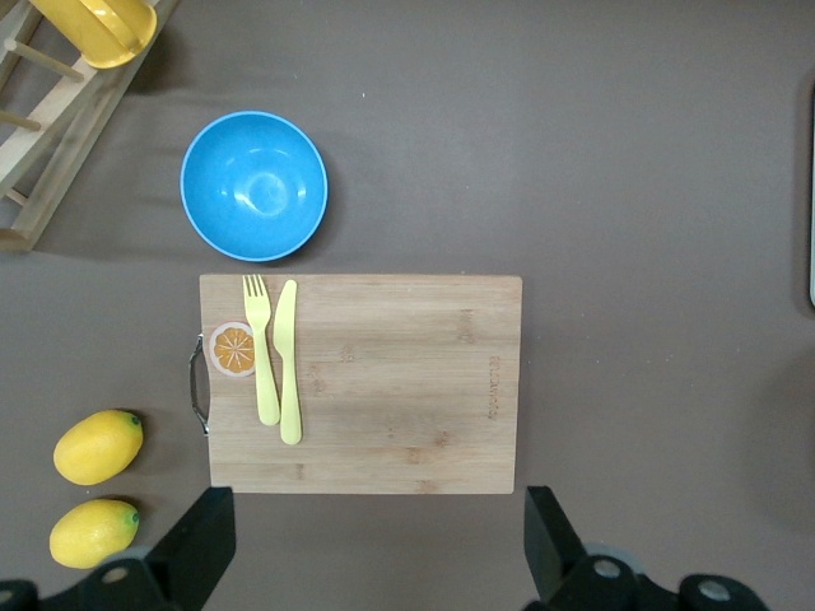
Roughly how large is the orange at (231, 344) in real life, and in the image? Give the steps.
True size ≈ 5.6 cm
Edge pixels: (231, 322), (231, 376)
Size in the image = 376 - 322 = 54 px
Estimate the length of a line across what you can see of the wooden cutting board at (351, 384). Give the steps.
True size ≈ 32.1 cm
Edge pixels: (209, 384), (517, 384)
Size in the image = 517 - 209 = 308 px
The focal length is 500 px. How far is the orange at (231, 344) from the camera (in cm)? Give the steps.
Depth = focal length · true size / size in the image = 500 · 5.6 / 54 = 51.9 cm
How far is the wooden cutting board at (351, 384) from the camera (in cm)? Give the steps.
Depth = focal length · true size / size in the image = 500 · 32.1 / 308 = 52.1 cm
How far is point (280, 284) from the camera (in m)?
0.498
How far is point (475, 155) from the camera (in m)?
0.496
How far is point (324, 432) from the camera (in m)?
0.522
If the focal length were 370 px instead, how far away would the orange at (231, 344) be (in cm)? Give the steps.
Depth = focal length · true size / size in the image = 370 · 5.6 / 54 = 38.4 cm
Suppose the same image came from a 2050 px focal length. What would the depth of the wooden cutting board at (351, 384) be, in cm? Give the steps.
Depth = focal length · true size / size in the image = 2050 · 32.1 / 308 = 213.7 cm
